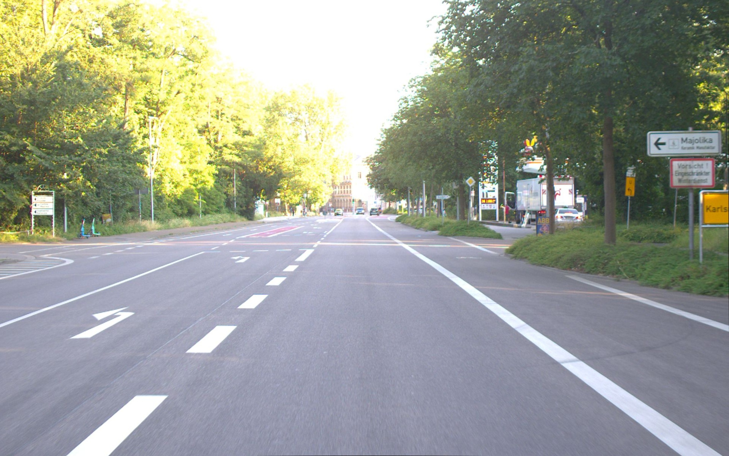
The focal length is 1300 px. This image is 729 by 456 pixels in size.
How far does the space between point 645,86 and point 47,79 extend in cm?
4141

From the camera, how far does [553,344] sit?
15009 mm

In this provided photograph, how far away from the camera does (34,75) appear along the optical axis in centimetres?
7101

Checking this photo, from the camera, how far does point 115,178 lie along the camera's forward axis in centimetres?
7326

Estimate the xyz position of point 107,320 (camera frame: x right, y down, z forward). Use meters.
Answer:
(-3.59, 1.35, 18.33)

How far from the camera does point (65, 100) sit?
6710 cm

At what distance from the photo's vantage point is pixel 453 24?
31.7 metres

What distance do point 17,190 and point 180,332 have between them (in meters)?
53.7

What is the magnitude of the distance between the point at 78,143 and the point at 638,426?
62.4m

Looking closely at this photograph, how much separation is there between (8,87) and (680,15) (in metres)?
48.7

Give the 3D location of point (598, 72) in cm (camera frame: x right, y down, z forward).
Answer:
(509, -323, 2801)

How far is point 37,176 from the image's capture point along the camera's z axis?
68.2 meters

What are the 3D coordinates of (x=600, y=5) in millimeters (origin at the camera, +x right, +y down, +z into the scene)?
(5699, -5192, 31150)

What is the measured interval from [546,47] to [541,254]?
10835mm

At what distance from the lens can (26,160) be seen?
72.3 m

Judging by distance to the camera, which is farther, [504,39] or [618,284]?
[504,39]

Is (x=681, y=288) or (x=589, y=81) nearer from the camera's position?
(x=681, y=288)

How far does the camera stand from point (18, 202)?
66775 millimetres

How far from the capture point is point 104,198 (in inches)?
2810

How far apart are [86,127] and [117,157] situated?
3.52 metres

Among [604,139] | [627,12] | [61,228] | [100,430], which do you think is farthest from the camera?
[61,228]

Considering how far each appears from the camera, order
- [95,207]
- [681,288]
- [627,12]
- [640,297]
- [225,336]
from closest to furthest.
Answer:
[225,336] < [640,297] < [681,288] < [627,12] < [95,207]
